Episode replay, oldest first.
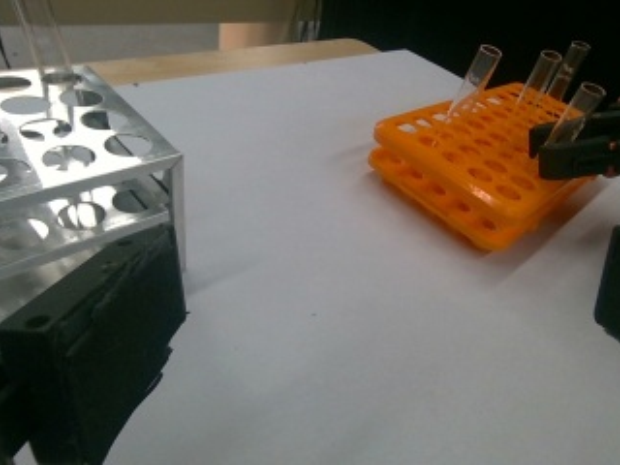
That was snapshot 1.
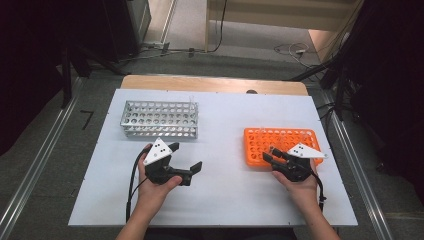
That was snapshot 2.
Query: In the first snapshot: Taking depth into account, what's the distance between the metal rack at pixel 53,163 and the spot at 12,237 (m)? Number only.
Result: 0.036
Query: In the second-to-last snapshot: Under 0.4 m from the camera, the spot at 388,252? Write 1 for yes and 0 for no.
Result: 1
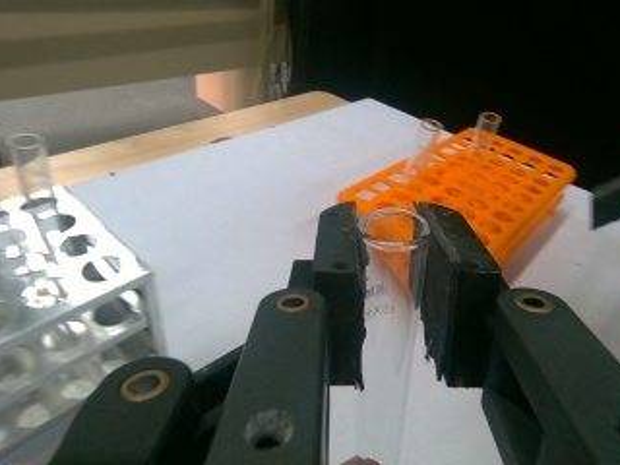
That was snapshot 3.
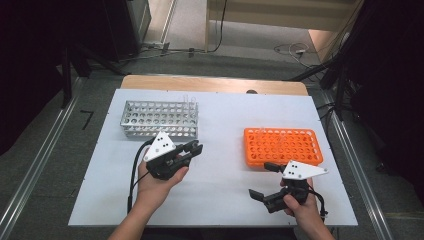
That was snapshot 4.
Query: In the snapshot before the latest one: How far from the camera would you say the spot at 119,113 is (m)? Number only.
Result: 2.117
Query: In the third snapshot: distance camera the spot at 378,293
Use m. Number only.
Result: 0.089
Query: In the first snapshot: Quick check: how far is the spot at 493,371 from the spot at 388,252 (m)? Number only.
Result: 0.096
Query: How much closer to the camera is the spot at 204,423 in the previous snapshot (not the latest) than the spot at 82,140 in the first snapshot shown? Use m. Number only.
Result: 0.123
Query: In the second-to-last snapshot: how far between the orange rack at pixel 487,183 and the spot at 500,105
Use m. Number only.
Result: 0.830
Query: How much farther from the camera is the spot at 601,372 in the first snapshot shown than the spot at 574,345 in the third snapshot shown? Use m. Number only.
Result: 0.167
